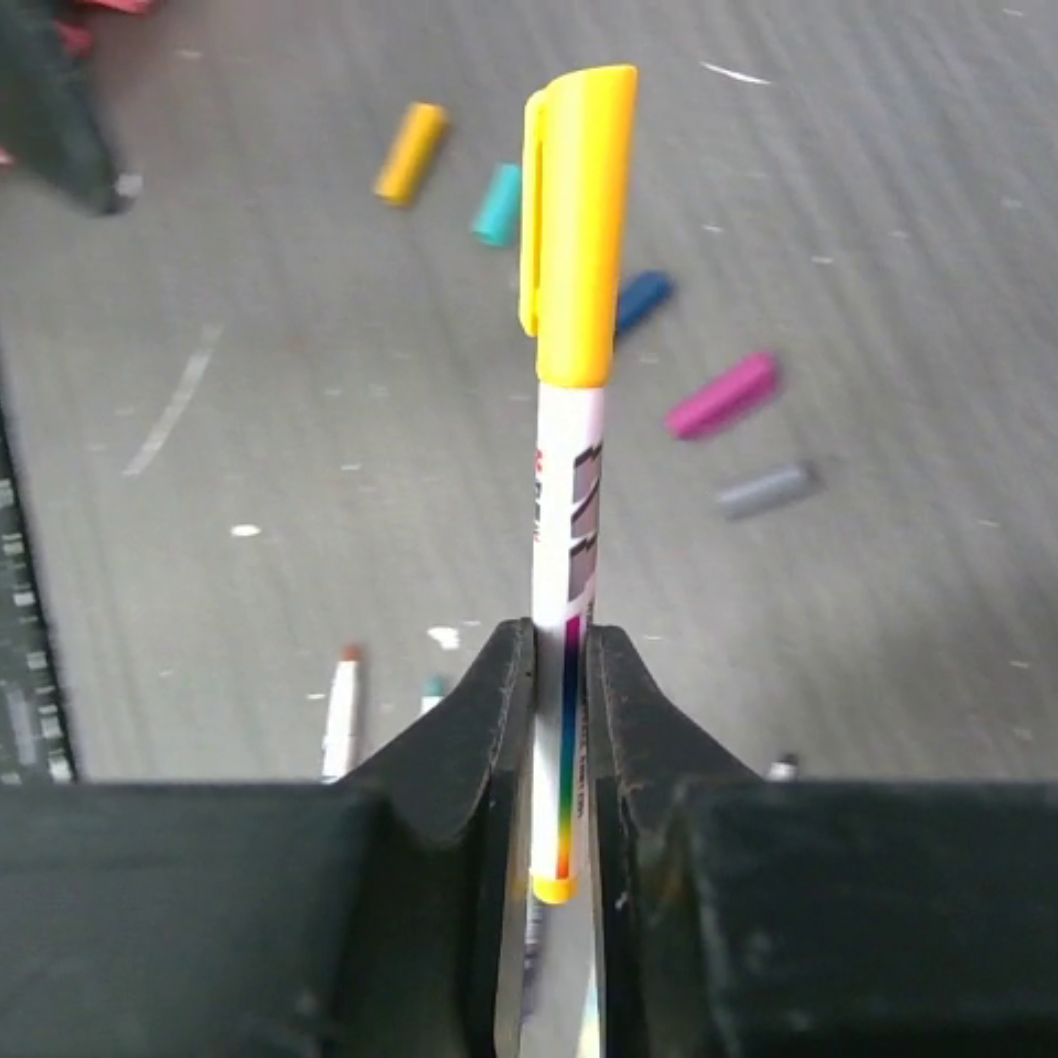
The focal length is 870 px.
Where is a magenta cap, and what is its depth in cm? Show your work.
Location: (750, 380)
Opposite edges: (674, 433), (777, 365)
Span in the image = sqrt((777 - 674)^2 + (433 - 365)^2) = 123 px
Physical span: about 4.2 cm
Depth = focal length * physical span / span in the image = 870 * 4.2 / 123 = 29.7 cm
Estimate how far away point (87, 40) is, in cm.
43.8
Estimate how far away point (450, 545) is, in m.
0.341
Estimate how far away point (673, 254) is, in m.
0.325
